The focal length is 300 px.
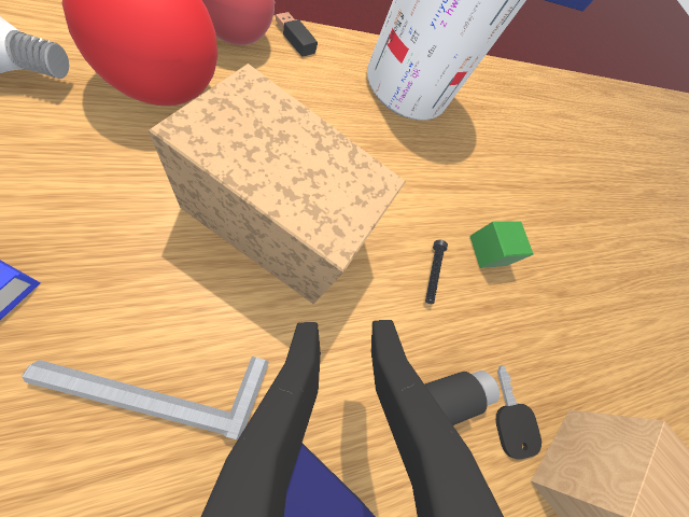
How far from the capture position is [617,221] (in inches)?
10.91

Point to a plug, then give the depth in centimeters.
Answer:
[464, 394], 15.2 centimeters

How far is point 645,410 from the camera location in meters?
0.21

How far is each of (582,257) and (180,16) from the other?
0.31 m

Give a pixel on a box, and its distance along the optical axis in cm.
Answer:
(273, 180), 11.9 cm

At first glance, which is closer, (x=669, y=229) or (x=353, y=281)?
(x=353, y=281)

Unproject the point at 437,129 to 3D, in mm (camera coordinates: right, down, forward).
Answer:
(77, -107, 249)

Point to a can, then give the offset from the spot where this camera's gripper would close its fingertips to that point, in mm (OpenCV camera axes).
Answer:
[433,51], offset (56, -164, 68)

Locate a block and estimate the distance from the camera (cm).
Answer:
[501,243], 19.2 cm

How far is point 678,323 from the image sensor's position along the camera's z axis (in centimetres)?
25.2

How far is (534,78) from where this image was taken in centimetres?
32.3

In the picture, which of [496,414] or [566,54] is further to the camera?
[566,54]

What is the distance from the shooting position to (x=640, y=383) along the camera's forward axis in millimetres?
217

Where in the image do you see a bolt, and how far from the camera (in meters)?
(435,270), 0.192 meters

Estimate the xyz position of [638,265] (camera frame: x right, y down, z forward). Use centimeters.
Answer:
(25.9, 0.6, 26.4)

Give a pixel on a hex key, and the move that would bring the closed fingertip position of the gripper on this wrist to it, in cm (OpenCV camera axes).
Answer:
[153, 399], offset (-8.1, 2.7, 0.5)

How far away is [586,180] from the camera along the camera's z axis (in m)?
0.28

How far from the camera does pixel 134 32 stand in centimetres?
13.2

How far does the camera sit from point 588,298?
0.760ft

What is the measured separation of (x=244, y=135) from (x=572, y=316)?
0.814 feet

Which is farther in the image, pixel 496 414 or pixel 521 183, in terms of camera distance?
pixel 521 183

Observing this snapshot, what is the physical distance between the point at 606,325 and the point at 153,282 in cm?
30.6

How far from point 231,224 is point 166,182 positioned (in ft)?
0.20
